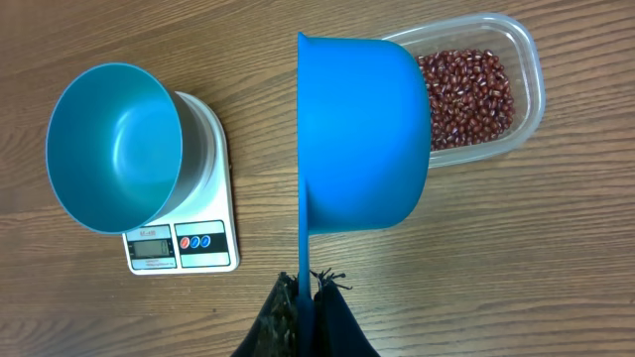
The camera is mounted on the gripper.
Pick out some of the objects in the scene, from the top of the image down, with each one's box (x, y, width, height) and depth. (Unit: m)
1. clear plastic container: [383, 13, 163, 155], 0.261 m
2. teal bowl: [46, 63, 156, 171], 0.385 m
3. white digital kitchen scale: [123, 92, 116, 183], 0.380 m

